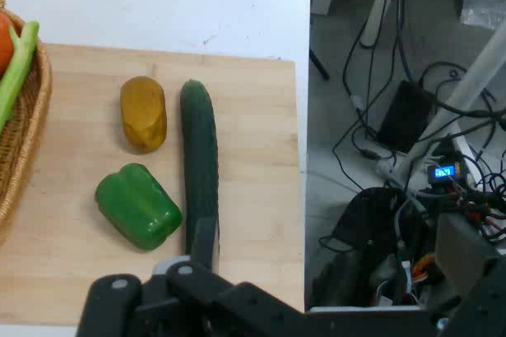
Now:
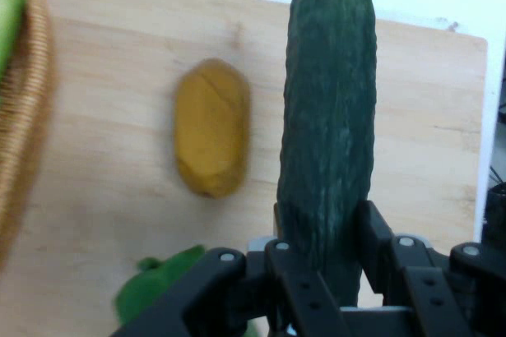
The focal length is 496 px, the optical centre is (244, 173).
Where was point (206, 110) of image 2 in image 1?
[139, 97]
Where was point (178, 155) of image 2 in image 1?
[125, 122]
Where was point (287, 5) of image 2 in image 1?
[181, 53]
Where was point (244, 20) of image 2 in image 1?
[157, 63]
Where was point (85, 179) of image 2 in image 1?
[70, 152]
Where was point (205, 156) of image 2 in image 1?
[140, 120]
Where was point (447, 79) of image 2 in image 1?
[275, 83]
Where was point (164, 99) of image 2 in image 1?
[113, 107]
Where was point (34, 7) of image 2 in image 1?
[42, 51]
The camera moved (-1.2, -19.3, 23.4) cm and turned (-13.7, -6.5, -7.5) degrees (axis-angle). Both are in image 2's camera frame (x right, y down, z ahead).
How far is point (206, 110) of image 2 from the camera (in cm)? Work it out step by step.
Same point in image 1: (139, 97)
Lens distortion: small
Corrected for the turn = (139, 97) rotated by (13.7, 6.5, 7.5) degrees = (211, -39)
Shift in y = -39 − 110 = -149 px
Pixels from centre = -39 − 173 = -212 px
Depth = (focal length × move down − pixels from centre × move ahead) / shift = (496 × (-19.3) − (-212) × 23.4) / (-149) = (-9572.8 − (-4960.8)) / (-149) = -4612 / (-149) = 31.0 cm
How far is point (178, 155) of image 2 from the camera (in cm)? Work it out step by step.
Same point in image 1: (125, 122)
Lens distortion: small
Corrected for the turn = (125, 122) rotated by (13.7, 6.5, 7.5) degrees = (194, -13)
Shift in y = -13 − 155 = -168 px
Pixels from centre = -13 − 173 = -186 px
Depth = (focal length × move down − pixels from centre × move ahead) / shift = (496 × (-19.3) − (-186) × 23.4) / (-168) = (-9572.8 − (-4352.4)) / (-168) = -5220.4 / (-168) = 31.1 cm
